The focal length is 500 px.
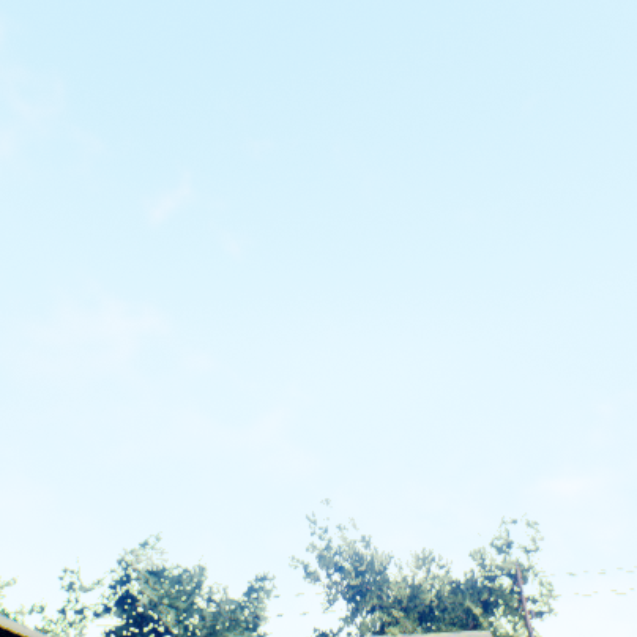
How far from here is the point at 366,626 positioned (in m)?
32.8

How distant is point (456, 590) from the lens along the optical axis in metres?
34.8

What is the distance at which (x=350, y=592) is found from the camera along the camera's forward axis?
36.2 m

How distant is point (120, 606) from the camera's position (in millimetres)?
75412

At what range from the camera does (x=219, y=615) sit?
70046 millimetres

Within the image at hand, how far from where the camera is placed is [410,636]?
11.2 meters

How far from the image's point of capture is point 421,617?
119 feet

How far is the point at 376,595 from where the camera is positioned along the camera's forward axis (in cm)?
3437

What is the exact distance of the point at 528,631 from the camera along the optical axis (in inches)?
727

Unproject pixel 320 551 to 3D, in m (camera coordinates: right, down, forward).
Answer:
(0.25, 16.13, 32.76)
